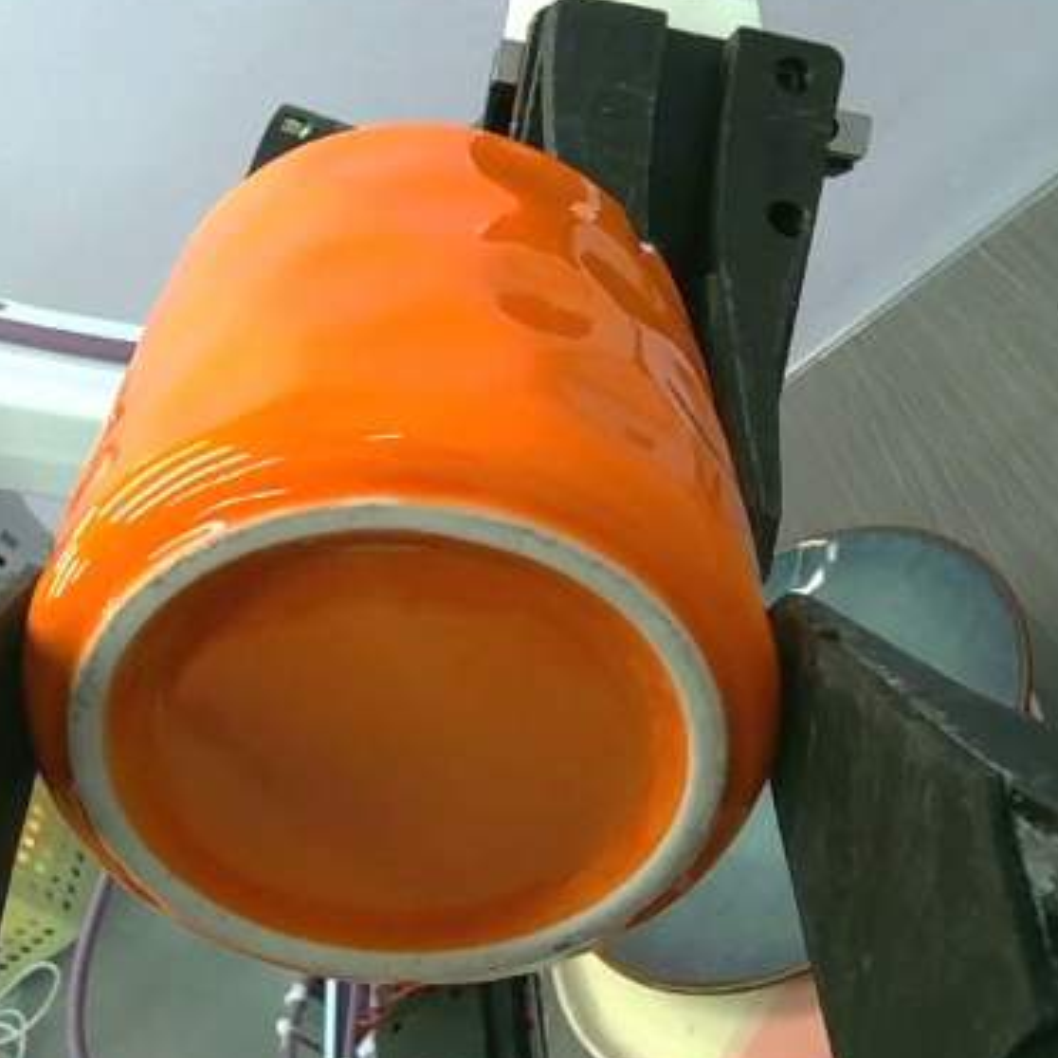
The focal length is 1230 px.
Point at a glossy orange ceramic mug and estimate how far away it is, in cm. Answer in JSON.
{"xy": [408, 666], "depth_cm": 12.3}
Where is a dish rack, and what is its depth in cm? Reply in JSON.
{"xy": [46, 885], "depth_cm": 90.8}
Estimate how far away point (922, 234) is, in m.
0.748
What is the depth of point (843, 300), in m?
0.761
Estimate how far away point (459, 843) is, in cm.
13.6
